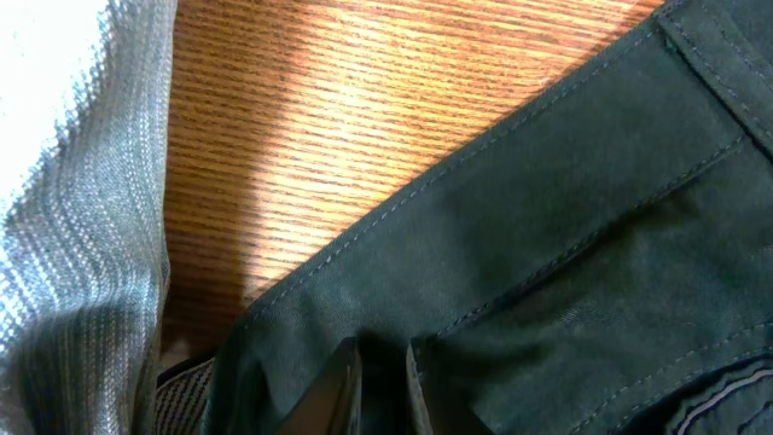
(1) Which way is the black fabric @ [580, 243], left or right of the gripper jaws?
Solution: right
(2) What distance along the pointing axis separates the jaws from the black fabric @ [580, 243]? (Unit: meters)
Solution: 0.016 meters
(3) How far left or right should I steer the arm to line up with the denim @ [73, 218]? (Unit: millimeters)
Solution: left by 46 millimeters
